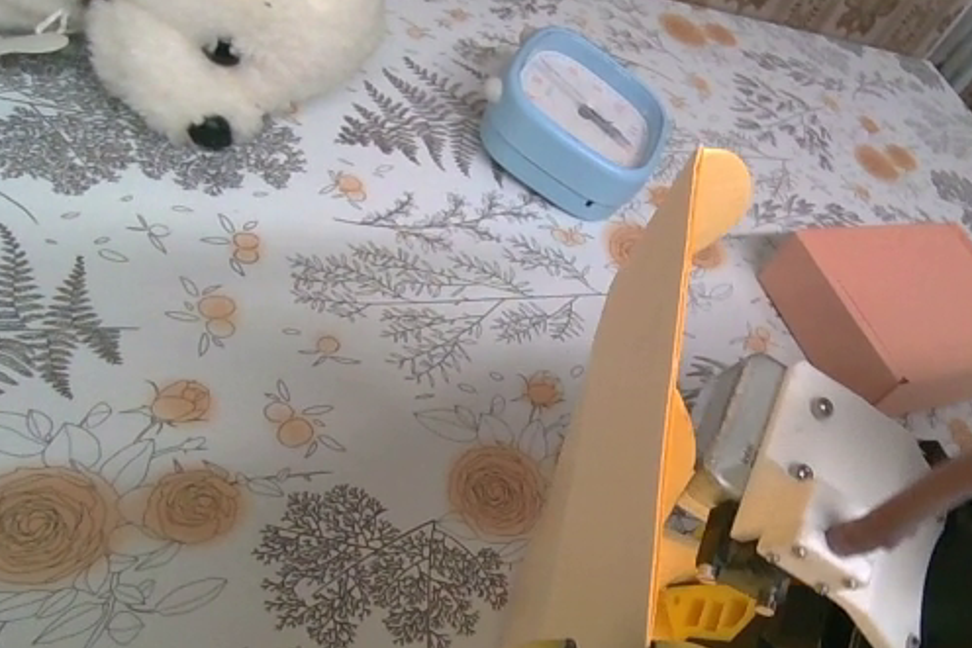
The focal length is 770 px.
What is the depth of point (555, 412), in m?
0.331
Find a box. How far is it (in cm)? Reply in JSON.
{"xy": [902, 310], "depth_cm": 41.0}
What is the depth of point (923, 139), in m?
0.657
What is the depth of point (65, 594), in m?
0.220
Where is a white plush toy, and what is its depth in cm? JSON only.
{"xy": [214, 26], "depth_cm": 28.7}
